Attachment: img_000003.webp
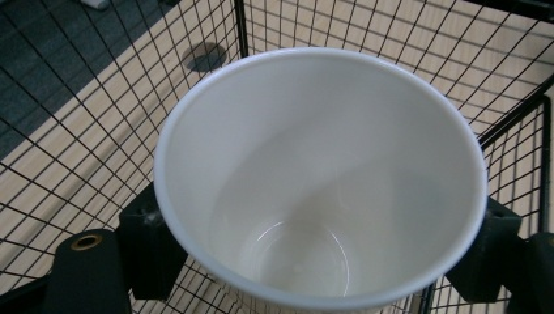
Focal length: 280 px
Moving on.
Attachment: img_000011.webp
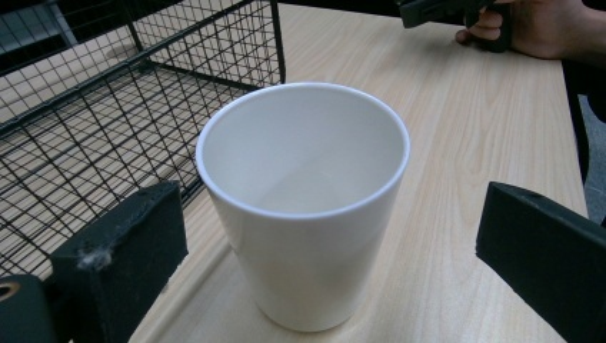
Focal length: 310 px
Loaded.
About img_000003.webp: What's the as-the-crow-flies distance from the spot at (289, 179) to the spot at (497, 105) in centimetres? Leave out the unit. 29.3
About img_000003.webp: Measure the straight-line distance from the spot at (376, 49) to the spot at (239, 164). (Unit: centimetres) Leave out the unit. 30.0
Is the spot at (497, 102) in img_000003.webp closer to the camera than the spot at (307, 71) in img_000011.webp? yes
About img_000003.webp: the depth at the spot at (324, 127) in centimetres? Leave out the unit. 9.1
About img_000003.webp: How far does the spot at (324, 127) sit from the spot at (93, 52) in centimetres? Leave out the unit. 147.5
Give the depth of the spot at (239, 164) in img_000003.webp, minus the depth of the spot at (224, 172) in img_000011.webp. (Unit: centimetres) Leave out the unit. -3.6
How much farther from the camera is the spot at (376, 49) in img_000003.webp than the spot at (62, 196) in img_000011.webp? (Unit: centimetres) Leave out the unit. 9.8
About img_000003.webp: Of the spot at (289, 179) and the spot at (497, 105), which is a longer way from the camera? spot at (497, 105)
